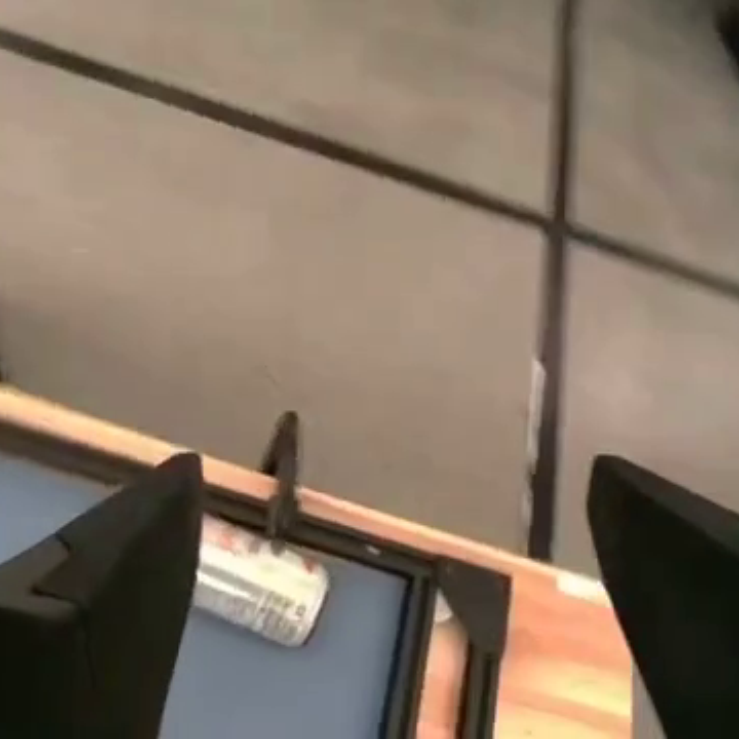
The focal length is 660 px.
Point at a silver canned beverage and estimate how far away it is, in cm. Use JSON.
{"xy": [263, 586], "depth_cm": 40.8}
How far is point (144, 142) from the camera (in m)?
1.586
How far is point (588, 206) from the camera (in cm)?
189.3
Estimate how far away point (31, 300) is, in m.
1.319
